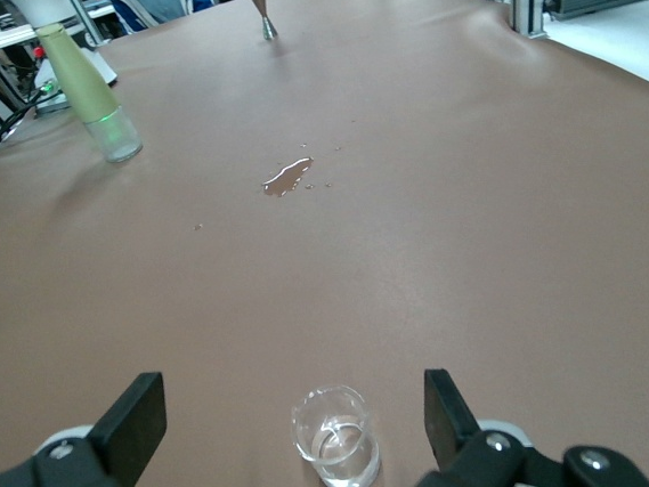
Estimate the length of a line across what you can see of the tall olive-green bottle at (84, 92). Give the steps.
True span ≈ 6.5 cm
Edge pixels: (70, 102), (103, 81)
Span in pixels = sqrt((103 - 70)^2 + (102 - 81)^2) = 39 px
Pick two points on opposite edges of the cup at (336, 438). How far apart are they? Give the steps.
True span ≈ 5.5 cm
Edge pixels: (297, 449), (371, 429)
Span in pixels = sqrt((371 - 297)^2 + (449 - 429)^2) = 77 px
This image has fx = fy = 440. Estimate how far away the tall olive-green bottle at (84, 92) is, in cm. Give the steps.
Depth = focal length * true span / span in pixels = 440 * 6.5 / 39 = 73.3 cm
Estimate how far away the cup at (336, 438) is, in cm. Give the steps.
Depth = focal length * true span / span in pixels = 440 * 5.5 / 77 = 31.4 cm
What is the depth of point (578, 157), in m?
0.491
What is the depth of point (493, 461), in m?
0.097
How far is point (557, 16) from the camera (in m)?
0.826
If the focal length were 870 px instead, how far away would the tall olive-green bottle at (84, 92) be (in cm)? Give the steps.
Depth = focal length * true span / span in pixels = 870 * 6.5 / 39 = 145.0 cm
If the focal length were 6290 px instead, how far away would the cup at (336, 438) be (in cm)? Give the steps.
Depth = focal length * true span / span in pixels = 6290 * 5.5 / 77 = 449.3 cm
